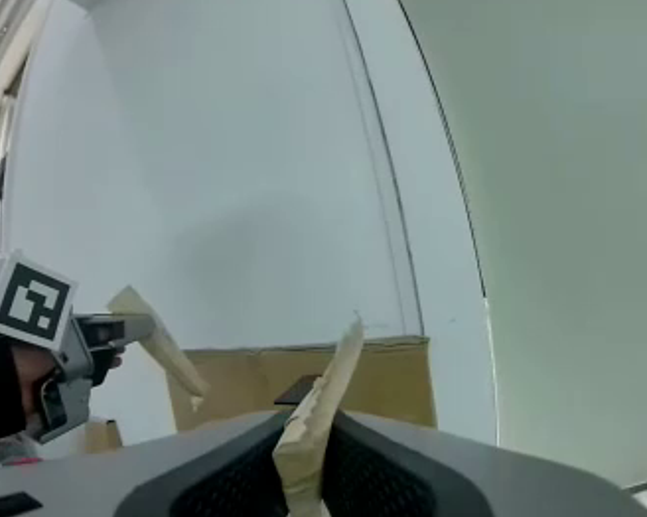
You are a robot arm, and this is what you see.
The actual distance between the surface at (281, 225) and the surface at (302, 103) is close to 254 mm.
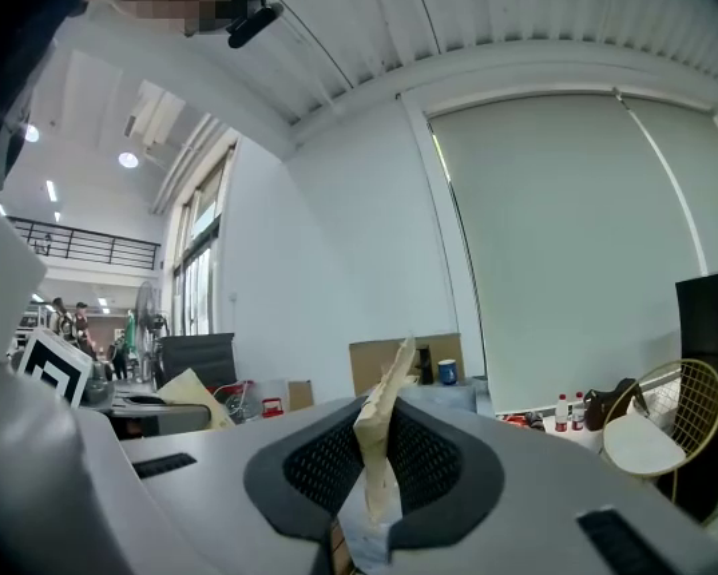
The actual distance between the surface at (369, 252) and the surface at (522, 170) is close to 1095 mm.
